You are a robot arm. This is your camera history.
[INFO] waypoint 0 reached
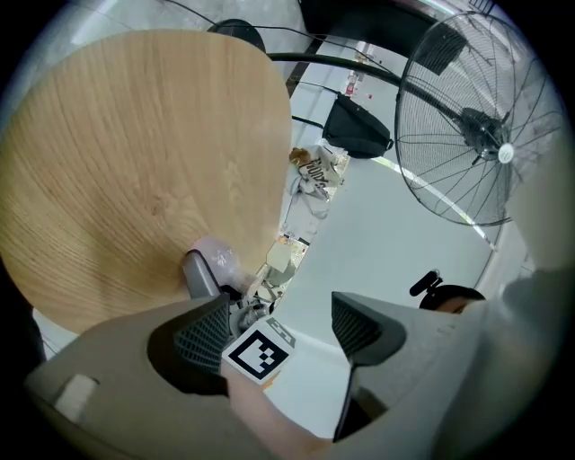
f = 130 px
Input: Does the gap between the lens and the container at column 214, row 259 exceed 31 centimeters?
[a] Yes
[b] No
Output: b
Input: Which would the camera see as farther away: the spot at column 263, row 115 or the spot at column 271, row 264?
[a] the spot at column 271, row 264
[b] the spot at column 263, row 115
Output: a
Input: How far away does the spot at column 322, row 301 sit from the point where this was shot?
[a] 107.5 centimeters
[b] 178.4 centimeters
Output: a
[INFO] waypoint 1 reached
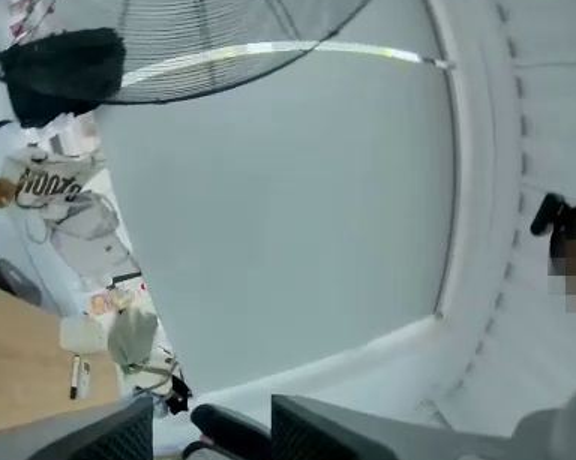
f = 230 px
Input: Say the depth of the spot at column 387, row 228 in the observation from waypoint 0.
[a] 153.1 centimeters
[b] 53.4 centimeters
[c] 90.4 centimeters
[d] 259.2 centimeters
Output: c
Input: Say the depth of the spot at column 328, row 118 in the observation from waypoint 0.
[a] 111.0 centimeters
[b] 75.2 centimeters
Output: b
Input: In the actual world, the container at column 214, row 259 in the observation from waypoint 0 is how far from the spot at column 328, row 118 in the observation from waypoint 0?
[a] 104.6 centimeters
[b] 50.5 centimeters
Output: a
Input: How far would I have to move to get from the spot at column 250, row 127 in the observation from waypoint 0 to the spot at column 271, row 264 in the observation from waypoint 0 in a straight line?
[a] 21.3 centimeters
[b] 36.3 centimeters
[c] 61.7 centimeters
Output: c
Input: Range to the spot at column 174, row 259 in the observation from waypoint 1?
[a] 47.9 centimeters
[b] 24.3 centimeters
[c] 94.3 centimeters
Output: c
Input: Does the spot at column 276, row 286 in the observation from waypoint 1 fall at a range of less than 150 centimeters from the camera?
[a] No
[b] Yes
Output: b
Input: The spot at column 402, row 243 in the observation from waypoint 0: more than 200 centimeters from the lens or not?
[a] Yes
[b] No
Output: b
